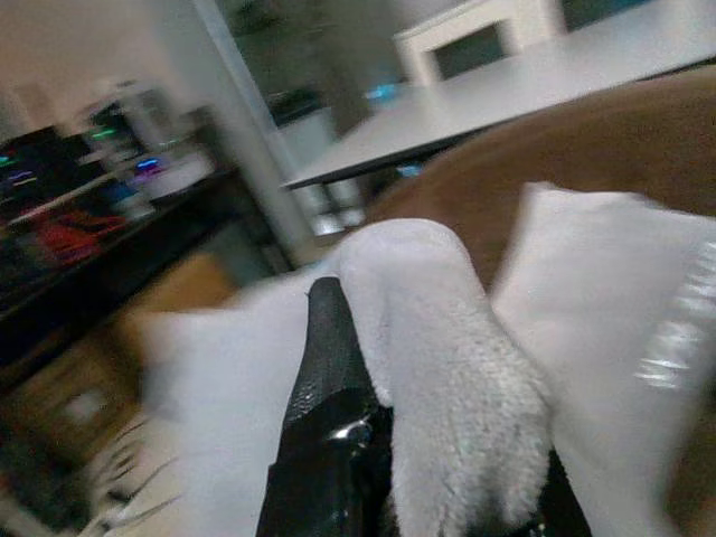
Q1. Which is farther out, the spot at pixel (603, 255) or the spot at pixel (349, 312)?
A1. The spot at pixel (603, 255) is farther.

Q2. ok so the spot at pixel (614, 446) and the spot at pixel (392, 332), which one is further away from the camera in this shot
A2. It would be the spot at pixel (614, 446).

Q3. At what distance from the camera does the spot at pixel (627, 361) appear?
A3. Roughly 43.3 cm from the viewpoint.

